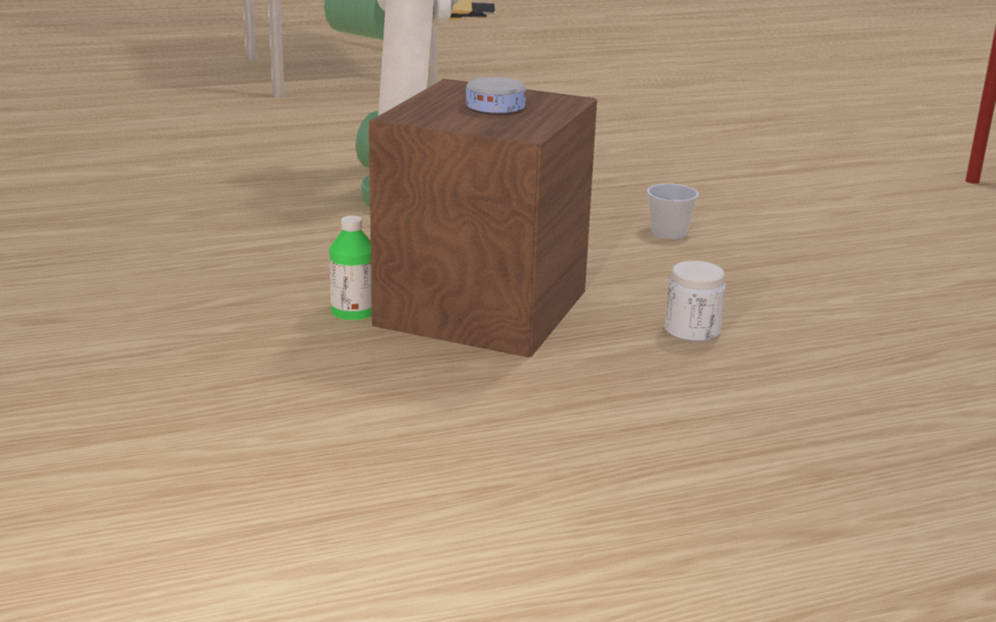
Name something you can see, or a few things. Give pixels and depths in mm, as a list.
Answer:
- bottle [351,271]: 1833 mm
- jar [695,301]: 1798 mm

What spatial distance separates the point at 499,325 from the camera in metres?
1.77

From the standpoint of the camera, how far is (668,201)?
2.16m

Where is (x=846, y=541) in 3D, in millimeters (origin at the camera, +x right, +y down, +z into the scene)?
(386, 256, 1386)

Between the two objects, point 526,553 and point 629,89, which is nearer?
point 526,553

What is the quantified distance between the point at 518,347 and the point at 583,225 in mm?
248

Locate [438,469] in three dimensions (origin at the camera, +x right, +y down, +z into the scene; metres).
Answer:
(-0.071, 0.190, 1.498)

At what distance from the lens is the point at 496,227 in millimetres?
1709

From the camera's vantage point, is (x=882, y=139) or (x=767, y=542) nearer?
(x=767, y=542)

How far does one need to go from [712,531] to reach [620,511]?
4.16 inches

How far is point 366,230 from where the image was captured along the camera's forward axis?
2.20 metres

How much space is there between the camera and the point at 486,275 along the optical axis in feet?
5.72

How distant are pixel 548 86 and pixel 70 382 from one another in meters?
1.74

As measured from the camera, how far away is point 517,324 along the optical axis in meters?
1.76

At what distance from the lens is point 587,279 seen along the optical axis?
2030mm

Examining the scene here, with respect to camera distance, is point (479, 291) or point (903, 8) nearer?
point (479, 291)

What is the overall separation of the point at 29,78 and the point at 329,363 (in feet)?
5.65

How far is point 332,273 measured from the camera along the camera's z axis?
184.9cm
